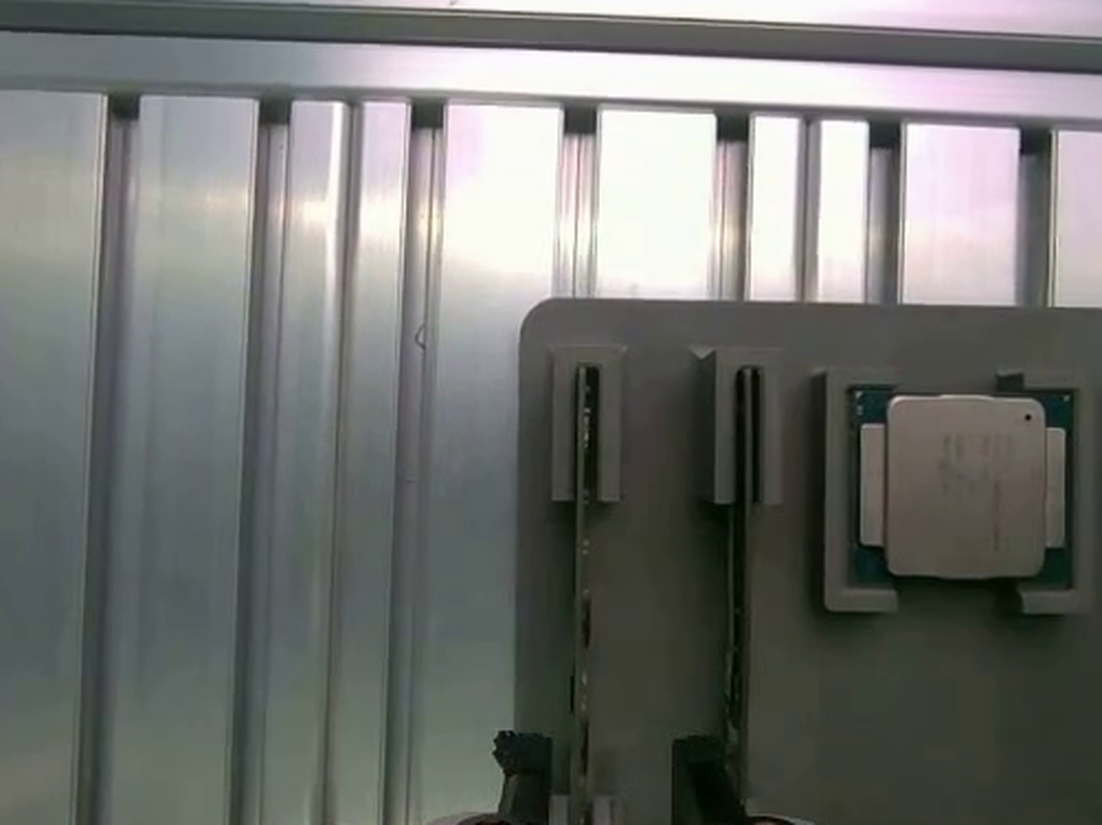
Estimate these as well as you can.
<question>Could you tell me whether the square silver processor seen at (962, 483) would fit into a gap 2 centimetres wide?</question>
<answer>No.</answer>
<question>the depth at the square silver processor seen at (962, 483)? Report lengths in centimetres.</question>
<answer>About 20.2 centimetres.</answer>
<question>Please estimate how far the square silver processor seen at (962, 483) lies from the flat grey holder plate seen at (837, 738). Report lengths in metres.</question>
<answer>Estimated: 0.070 metres.</answer>
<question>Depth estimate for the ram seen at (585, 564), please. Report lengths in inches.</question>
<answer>Somewhere near 7.9 inches.</answer>
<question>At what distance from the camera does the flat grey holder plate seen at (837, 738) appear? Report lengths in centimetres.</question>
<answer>It's 21.3 centimetres away.</answer>
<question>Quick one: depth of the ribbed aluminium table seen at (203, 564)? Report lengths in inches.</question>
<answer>Roughly 8.7 inches from the viewpoint.</answer>
